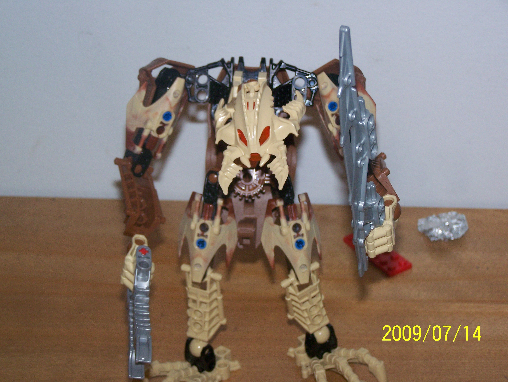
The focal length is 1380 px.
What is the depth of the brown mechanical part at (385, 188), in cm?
68.2
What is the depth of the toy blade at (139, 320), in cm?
68.6
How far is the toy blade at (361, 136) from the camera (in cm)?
65.0
